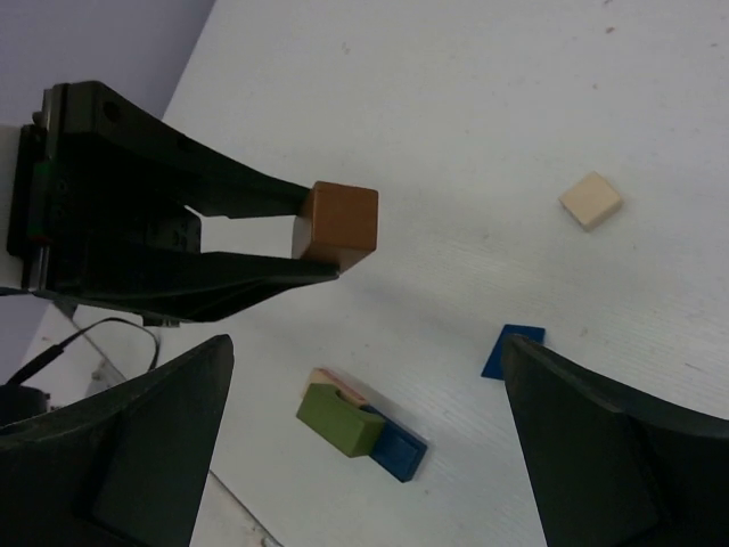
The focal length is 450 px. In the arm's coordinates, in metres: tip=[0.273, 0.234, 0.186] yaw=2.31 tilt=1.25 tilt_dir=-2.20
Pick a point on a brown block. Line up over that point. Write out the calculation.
Brown block: at (335, 225)
Going straight down, the gripper lands at: (518, 382)
Offset right in the picture ~ -0.028 m
Offset up in the picture ~ 0.053 m
Picture right, in the arm's axes = (cos(yaw), sin(yaw)) = (cos(2.31), sin(2.31)) = (-0.674, 0.739)
Picture up, in the arm's axes = (-sin(yaw), cos(yaw)) = (-0.739, -0.674)
Move = offset right * picture right + offset up * picture up = -0.028 * (-0.674, 0.739) + 0.053 * (-0.739, -0.674) = (-0.020, -0.056) m
New position = tip + move = (0.273, 0.234) + (-0.020, -0.056) = (0.253, 0.178) m
Distance to move = sqrt((-0.020)**2 + (-0.056)**2) = 0.059 m
Lined up to begin with (within 0.02 m)? 0.059 >= 0.02, so no
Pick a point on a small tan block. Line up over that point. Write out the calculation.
Small tan block: at (590, 199)
Going straight down, the gripper lands at: (518, 382)
Offset right in the picture ~ 0.063 m
Offset up in the picture ~ 0.117 m
Picture right, in the arm's axes = (cos(yaw), sin(yaw)) = (cos(2.31), sin(2.31)) = (-0.674, 0.739)
Picture up, in the arm's axes = (-sin(yaw), cos(yaw)) = (-0.739, -0.674)
Move = offset right * picture right + offset up * picture up = 0.063 * (-0.674, 0.739) + 0.117 * (-0.739, -0.674) = (-0.129, -0.032) m
New position = tip + move = (0.273, 0.234) + (-0.129, -0.032) = (0.144, 0.202) m
Distance to move = sqrt((-0.129)**2 + (-0.032)**2) = 0.133 m
Lined up to begin with (within 0.02 m)? 0.133 >= 0.02, so no
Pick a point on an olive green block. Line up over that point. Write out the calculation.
Olive green block: at (353, 430)
Going straight down, the gripper lands at: (518, 382)
Offset right in the picture ~ -0.108 m
Offset up in the picture ~ -0.033 m
Picture right, in the arm's axes = (cos(yaw), sin(yaw)) = (cos(2.31), sin(2.31)) = (-0.674, 0.739)
Picture up, in the arm's axes = (-sin(yaw), cos(yaw)) = (-0.739, -0.674)
Move = offset right * picture right + offset up * picture up = -0.108 * (-0.674, 0.739) + (-0.033) * (-0.739, -0.674) = (0.097, -0.058) m
New position = tip + move = (0.273, 0.234) + (0.097, -0.058) = (0.370, 0.176) m
Distance to move = sqrt(0.097**2 + (-0.058)**2) = 0.113 m
Lined up to begin with (within 0.02 m)? 0.113 >= 0.02, so no
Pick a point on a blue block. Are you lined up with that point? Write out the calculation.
Blue block: at (399, 450)
Going straight down, the gripper lands at: (518, 382)
Offset right in the picture ~ -0.088 m
Offset up in the picture ~ -0.047 m
Picture right, in the arm's axes = (cos(yaw), sin(yaw)) = (cos(2.31), sin(2.31)) = (-0.674, 0.739)
Picture up, in the arm's axes = (-sin(yaw), cos(yaw)) = (-0.739, -0.674)
Move = offset right * picture right + offset up * picture up = -0.088 * (-0.674, 0.739) + (-0.047) * (-0.739, -0.674) = (0.094, -0.033) m
New position = tip + move = (0.273, 0.234) + (0.094, -0.033) = (0.367, 0.201) m
Distance to move = sqrt(0.094**2 + (-0.033)**2) = 0.100 m
Lined up (within 0.02 m)? 0.100 >= 0.02, so no
